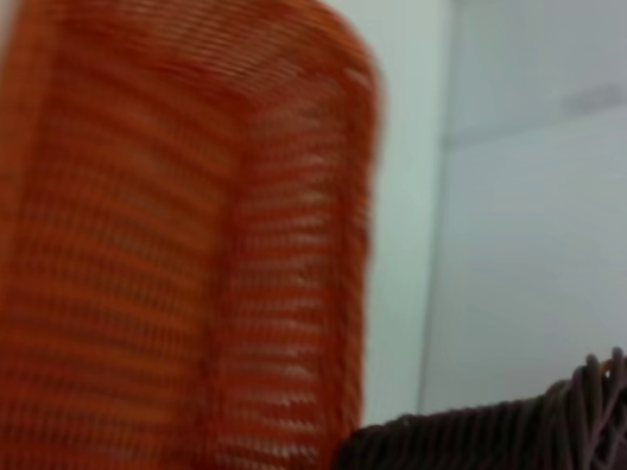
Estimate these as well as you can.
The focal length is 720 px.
- what is distance of pixel (400, 228) to the camera
In mm, please.
- Roughly 570 millimeters
- Taking pixel (239, 112) as the closer one, how much farther is pixel (442, 65), in mm?
- Roughly 244 millimeters
- Taking depth into account, what's the distance between pixel (429, 359) and pixel (539, 368), in mm?
- Roughly 90 millimeters
- Depth to pixel (429, 359), please. In mm, please.
- Roughly 581 millimeters
- I need to know if pixel (496, 283) is closer than 300 millimeters to the camera. (Y/N)
- N
